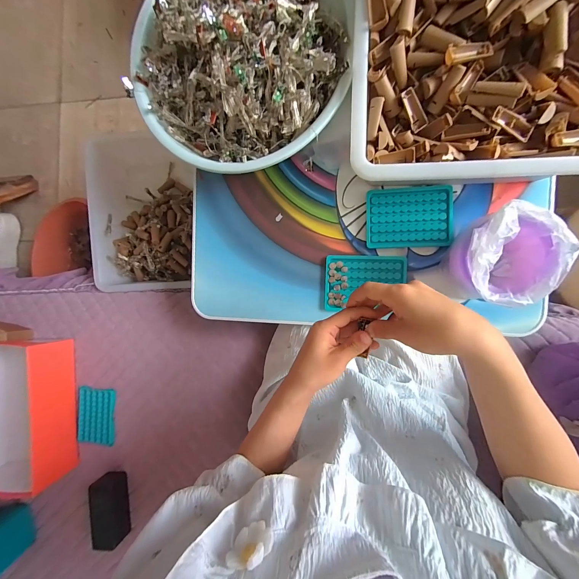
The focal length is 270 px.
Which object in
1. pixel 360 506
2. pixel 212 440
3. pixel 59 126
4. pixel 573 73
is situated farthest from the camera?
pixel 59 126

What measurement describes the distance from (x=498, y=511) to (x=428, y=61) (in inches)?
19.41

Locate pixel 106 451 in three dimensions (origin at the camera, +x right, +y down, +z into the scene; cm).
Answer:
(-39.9, 35.3, 59.3)

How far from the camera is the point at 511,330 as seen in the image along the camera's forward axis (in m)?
0.420

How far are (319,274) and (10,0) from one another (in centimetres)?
188.5

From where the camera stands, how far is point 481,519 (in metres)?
0.236

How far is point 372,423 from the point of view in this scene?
1.262 feet

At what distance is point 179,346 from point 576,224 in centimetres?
97.4

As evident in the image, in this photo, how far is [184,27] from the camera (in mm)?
355

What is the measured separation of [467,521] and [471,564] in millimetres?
33

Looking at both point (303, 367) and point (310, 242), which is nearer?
point (303, 367)

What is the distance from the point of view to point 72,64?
1072 millimetres

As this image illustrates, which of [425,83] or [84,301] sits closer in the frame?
[425,83]

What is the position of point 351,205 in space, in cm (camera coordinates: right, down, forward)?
(10.5, -14.3, 46.4)

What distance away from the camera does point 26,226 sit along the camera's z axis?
118.4 cm

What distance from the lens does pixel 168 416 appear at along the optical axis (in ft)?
1.963

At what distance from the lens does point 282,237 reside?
1.604 ft

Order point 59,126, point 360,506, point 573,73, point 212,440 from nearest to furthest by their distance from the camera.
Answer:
point 360,506, point 573,73, point 212,440, point 59,126

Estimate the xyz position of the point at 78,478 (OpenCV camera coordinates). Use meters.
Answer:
(-0.485, 0.434, 0.623)

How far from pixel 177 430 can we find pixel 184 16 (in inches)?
28.16

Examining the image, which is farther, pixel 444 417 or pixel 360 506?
pixel 444 417

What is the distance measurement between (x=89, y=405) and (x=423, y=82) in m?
0.838

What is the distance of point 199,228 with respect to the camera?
503 mm
